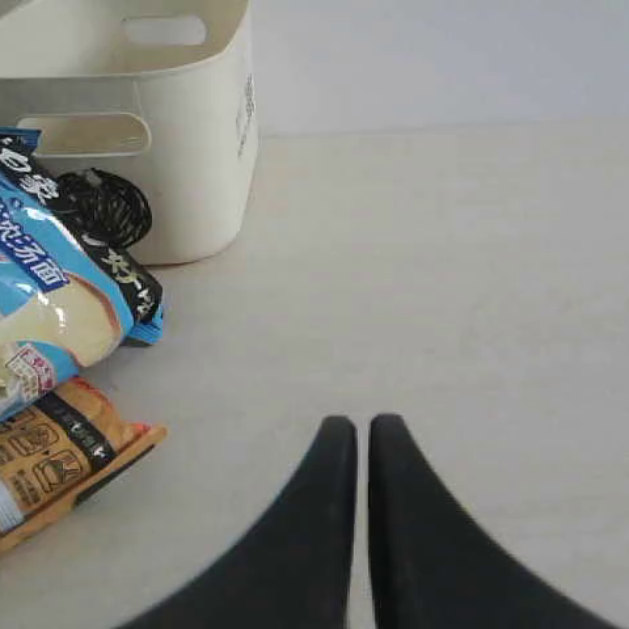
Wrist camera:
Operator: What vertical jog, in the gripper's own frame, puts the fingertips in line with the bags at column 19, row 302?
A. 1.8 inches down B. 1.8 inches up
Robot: A
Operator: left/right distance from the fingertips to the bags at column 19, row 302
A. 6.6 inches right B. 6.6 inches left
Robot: B
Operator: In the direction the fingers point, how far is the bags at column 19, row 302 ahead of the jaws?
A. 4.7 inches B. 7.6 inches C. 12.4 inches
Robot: B
